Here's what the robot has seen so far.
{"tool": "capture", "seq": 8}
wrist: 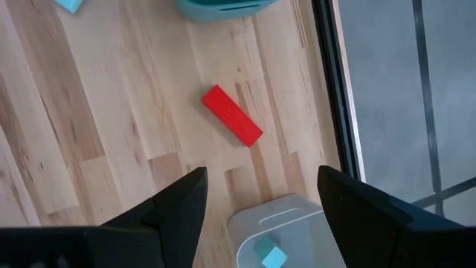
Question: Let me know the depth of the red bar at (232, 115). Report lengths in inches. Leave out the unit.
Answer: 12.5

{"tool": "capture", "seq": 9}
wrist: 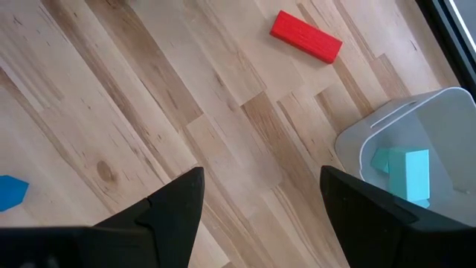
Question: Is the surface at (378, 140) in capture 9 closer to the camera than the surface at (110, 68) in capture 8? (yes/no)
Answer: No.

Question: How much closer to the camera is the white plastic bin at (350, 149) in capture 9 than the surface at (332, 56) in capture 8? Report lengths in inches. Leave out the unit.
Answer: 2.6

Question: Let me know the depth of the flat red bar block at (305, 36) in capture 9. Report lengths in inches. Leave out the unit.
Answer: 12.0

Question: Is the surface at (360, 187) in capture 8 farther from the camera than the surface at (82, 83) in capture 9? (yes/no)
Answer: No.

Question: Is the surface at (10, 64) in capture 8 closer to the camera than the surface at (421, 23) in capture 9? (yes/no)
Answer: Yes.

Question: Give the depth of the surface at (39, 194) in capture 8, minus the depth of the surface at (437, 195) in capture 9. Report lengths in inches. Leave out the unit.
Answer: -2.9

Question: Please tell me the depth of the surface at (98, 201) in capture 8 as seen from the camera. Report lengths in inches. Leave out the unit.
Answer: 11.6

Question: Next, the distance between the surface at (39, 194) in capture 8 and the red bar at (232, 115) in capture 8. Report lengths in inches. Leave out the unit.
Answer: 9.6

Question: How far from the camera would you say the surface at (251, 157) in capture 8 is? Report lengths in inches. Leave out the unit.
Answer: 13.6

